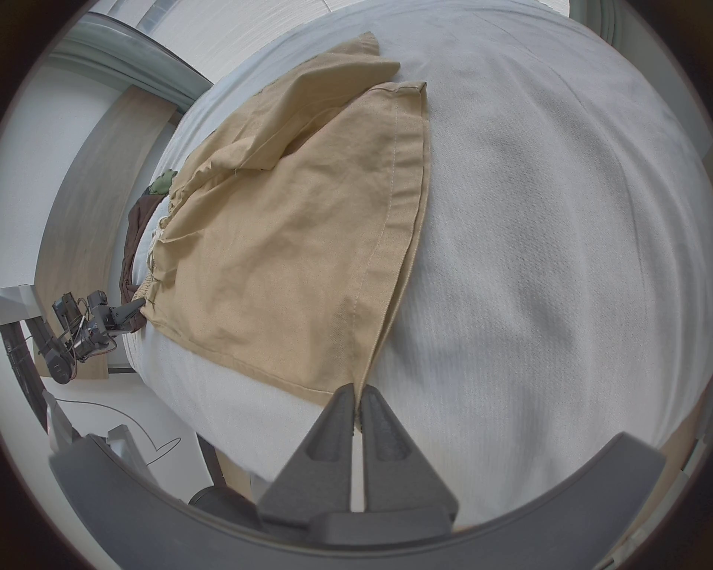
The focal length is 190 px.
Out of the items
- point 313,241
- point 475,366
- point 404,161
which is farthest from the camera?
point 313,241

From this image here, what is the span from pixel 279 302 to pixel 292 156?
12.9 centimetres

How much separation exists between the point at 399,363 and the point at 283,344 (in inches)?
3.53

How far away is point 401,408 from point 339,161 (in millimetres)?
176

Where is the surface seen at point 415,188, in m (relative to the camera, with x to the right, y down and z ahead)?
(0.039, -0.063, 0.113)

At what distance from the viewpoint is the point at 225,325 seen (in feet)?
0.55

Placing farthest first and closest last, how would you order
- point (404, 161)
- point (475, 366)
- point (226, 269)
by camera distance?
point (226, 269)
point (404, 161)
point (475, 366)

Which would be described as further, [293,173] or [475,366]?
[293,173]

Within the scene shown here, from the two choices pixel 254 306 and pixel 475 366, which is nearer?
pixel 475 366

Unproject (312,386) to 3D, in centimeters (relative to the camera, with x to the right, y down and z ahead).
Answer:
(-3.0, 7.2, 12.5)

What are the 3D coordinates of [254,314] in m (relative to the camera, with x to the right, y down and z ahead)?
(-0.090, 0.026, 0.158)

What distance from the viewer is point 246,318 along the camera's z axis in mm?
162

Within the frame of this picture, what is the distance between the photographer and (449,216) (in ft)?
0.34

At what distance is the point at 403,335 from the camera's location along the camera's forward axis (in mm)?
110

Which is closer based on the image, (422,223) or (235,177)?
(422,223)

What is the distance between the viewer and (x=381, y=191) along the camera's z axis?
4.81 inches

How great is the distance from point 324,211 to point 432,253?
83 millimetres

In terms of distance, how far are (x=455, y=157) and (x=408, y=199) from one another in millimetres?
45

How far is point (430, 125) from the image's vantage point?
4.36 inches

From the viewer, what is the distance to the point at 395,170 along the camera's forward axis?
11.8 cm

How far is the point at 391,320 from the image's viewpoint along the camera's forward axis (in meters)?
0.11

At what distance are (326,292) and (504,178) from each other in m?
0.14

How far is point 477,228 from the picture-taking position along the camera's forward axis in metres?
0.10
